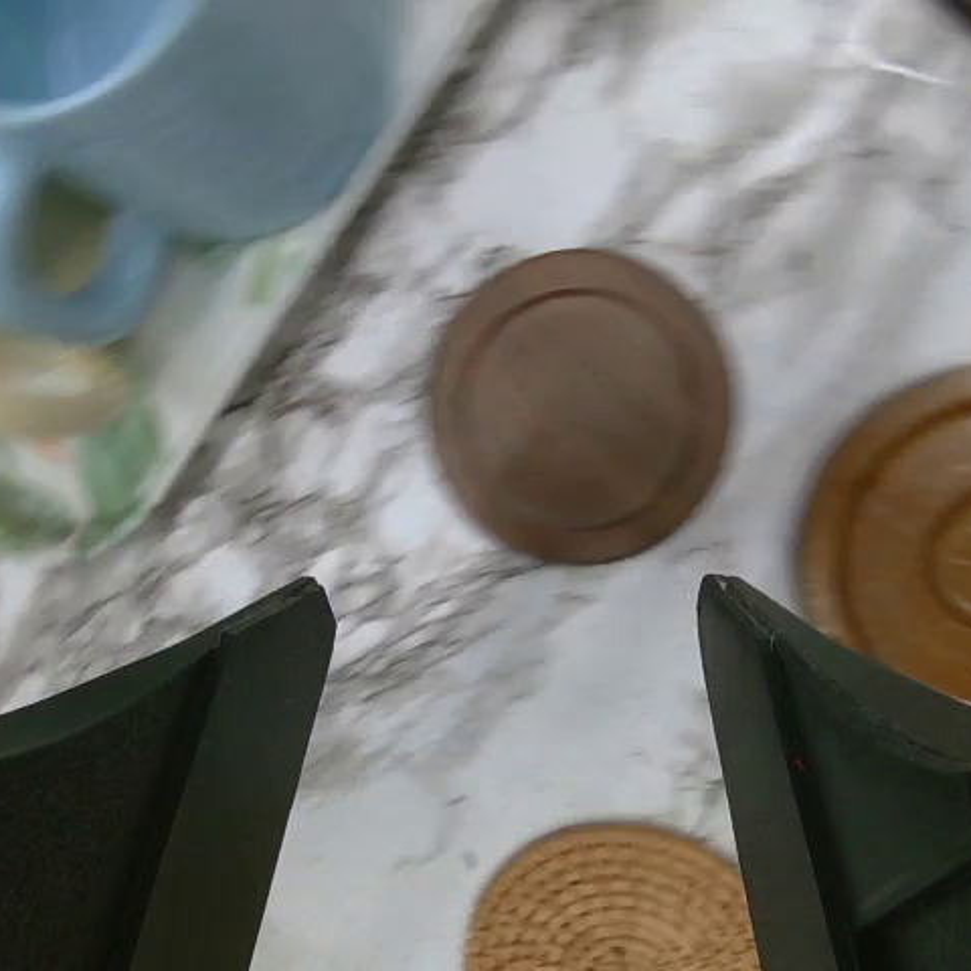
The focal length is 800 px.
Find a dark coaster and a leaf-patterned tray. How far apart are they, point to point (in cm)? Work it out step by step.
Dark coaster: pixel (581, 409), depth ≈ 22.7 cm
Leaf-patterned tray: pixel (73, 494), depth ≈ 24.9 cm
Difference across the image ≈ 16.1 cm
Depth difference = 24.9 - 22.7 = 2.2 cm
Straight-line distance = √(difference across the image² + depth difference²) = √(16.1² + 2.2²) = 16.2 cm
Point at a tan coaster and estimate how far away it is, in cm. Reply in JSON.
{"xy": [595, 899], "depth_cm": 24.0}
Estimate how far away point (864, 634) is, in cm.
22.0
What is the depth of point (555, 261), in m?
0.223
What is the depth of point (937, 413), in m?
0.212
